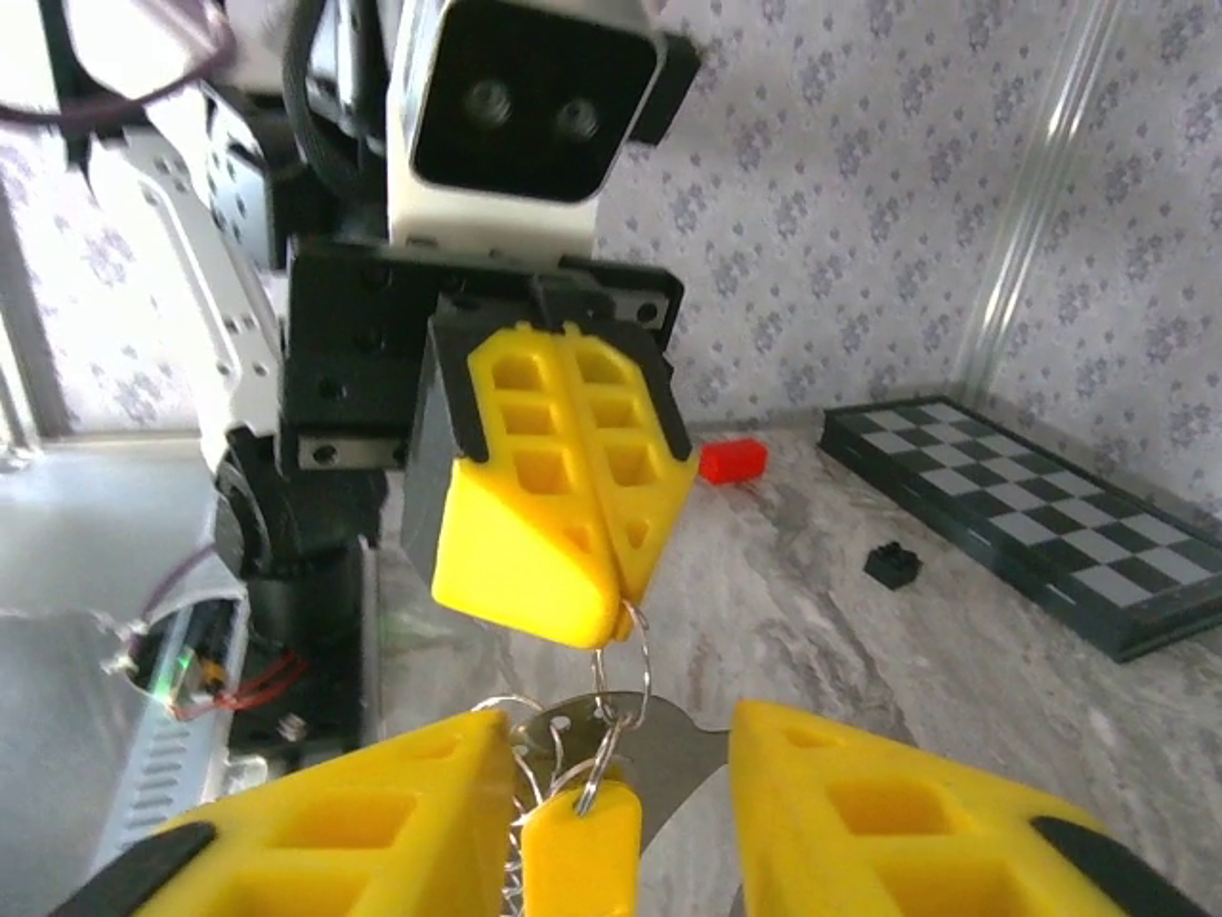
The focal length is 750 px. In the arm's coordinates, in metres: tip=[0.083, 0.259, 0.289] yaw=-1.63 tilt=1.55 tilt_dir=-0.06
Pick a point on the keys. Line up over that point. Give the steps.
Keys: pixel (583, 831)
Spot straight below the gripper: below the picture
Gap right in the picture ≈ -0.003 m
Gap up in the picture ≈ 0.012 m
Picture right, in the arm's axes = (cos(yaw), sin(yaw)) = (cos(-1.63), sin(-1.63)) = (-0.059, -0.998)
Picture up, in the arm's axes = (-sin(yaw), cos(yaw)) = (0.998, -0.059)
Move = gap right · picture right + gap up · picture up = -0.003 · (-0.059, -0.998) + 0.012 · (0.998, -0.059) = (0.012, 0.002) m
Goal = tip + move = (0.083, 0.259) + (0.012, 0.002) = (0.095, 0.261) m
Length of the move = √(0.012² + 0.002²) = 0.012 m
Lined up before the move (within 0.02 m)? 0.012 < 0.02, so yes
